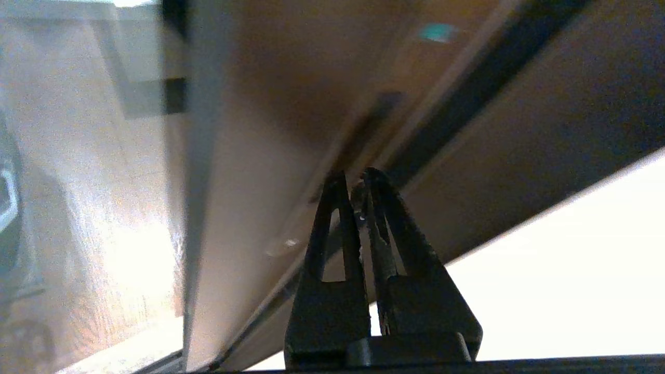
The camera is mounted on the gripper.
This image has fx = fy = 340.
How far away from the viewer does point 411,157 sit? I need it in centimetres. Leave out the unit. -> 14.1
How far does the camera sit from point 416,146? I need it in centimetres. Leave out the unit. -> 13.6
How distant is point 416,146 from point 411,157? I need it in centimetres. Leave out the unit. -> 0.6
